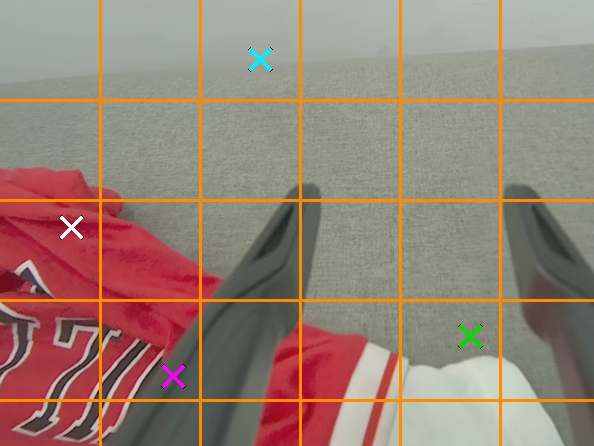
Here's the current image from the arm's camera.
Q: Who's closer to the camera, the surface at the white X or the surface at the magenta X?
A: The surface at the magenta X
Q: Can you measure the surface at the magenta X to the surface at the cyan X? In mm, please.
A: 592 mm
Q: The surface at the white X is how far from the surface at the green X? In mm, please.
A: 185 mm
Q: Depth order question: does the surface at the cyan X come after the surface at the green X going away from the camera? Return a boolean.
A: True
